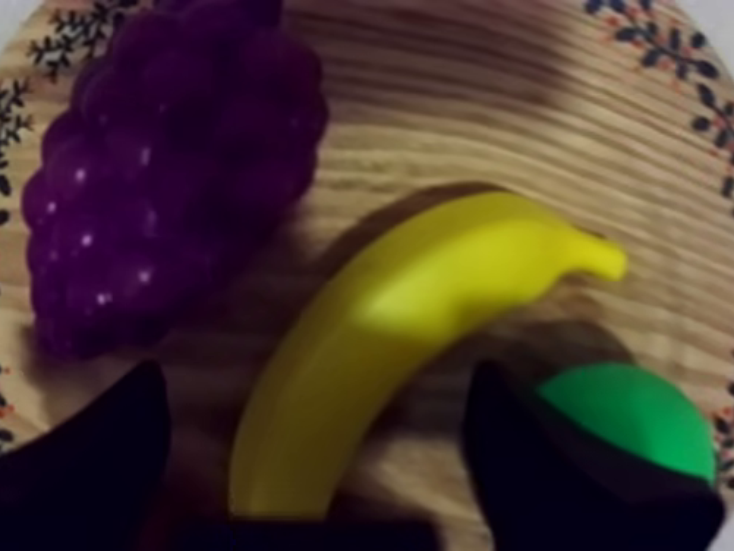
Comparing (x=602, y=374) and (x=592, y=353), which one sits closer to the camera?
(x=602, y=374)

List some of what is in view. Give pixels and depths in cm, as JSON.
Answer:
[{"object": "yellow banana", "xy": [418, 301], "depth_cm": 13.2}, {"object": "green pear", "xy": [623, 419], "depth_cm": 12.3}, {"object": "round wooden board", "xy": [447, 90], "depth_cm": 15.7}, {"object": "purple grapes", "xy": [161, 176], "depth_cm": 11.4}]

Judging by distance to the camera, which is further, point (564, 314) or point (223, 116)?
point (564, 314)

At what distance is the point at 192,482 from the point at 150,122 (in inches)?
4.57

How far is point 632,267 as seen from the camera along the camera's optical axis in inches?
6.53

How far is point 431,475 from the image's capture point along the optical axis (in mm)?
174

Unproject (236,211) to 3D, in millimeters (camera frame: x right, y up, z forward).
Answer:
(-28, 14, 120)

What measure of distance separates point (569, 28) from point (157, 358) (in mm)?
159

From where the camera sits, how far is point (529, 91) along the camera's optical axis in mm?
156

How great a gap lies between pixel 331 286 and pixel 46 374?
10.0 centimetres

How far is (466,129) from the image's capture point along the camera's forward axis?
0.522 ft

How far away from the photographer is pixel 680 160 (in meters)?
0.158

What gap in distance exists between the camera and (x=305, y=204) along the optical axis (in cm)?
16.1

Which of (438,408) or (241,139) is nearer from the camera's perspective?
(241,139)

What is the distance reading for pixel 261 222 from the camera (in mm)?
124

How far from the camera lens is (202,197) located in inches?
4.58

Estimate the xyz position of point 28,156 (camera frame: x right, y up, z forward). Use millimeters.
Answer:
(-102, 36, 148)

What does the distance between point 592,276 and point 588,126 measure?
0.046m
